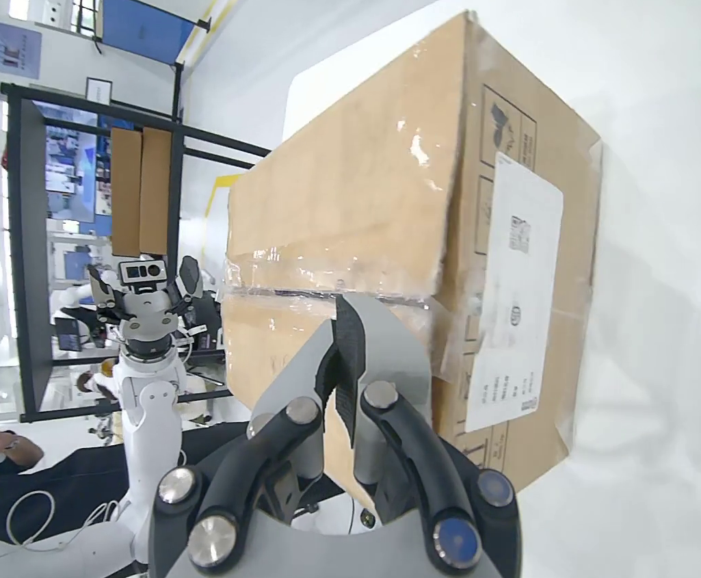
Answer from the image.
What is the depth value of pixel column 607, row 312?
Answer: Pixel column 607, row 312 appears at a camera distance of 23.0 cm.
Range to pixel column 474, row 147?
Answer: From the lens, pixel column 474, row 147 is about 14.7 cm away.
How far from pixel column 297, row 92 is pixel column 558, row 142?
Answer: The straight-line distance between pixel column 558, row 142 and pixel column 297, row 92 is 56.8 cm.
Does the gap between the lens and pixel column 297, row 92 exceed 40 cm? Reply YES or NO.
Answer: YES
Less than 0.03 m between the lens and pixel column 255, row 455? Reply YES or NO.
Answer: NO
